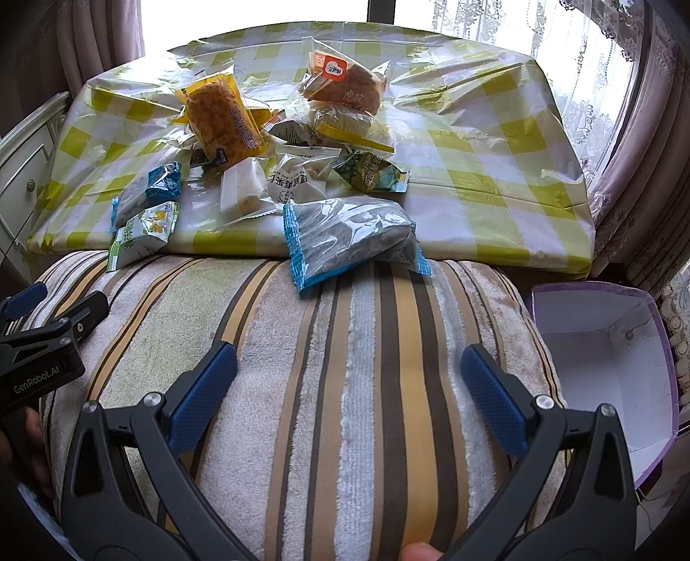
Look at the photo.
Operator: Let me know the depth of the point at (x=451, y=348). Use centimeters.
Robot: Roughly 12 centimeters.
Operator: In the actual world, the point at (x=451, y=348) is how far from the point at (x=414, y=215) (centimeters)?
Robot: Roughly 13 centimeters.
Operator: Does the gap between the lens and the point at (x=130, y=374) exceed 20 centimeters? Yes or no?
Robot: No.
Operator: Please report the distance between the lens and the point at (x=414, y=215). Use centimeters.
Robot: Roughly 21 centimeters.
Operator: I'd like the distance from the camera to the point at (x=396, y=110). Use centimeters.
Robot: Roughly 35 centimeters.
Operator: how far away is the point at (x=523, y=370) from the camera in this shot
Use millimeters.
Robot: Roughly 105 millimeters.
